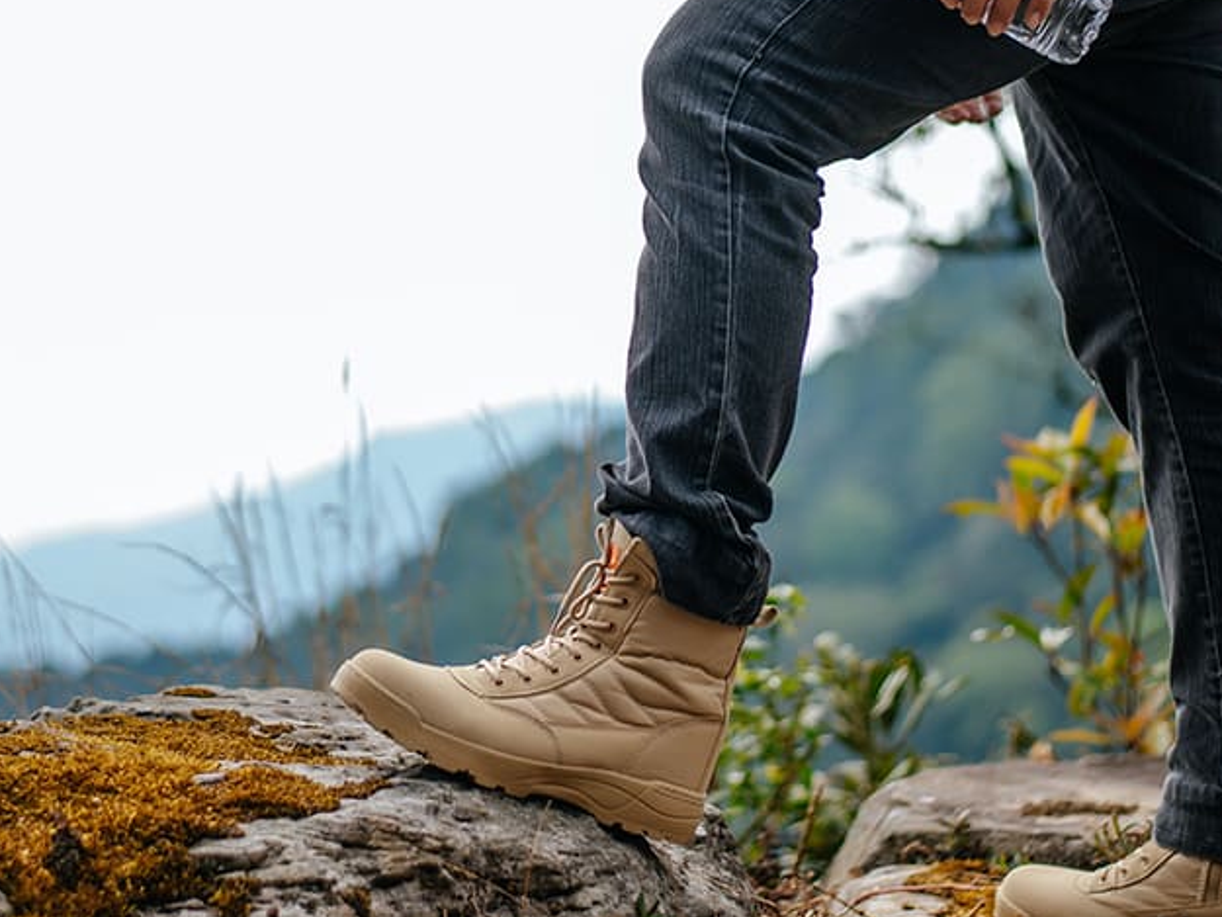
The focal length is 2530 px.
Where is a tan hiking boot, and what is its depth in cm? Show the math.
Location: (575, 700)
Endpoints: (345, 700), (724, 691)
Apparent size = √((724 − 345)² + (700 − 691)²) = 379 px
True size ≈ 27.5 cm
Distance = focal length × true size / apparent size = 2530 × 27.5 / 379 = 183.6 cm
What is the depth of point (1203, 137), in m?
2.049
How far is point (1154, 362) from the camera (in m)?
2.070
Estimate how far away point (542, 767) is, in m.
1.835
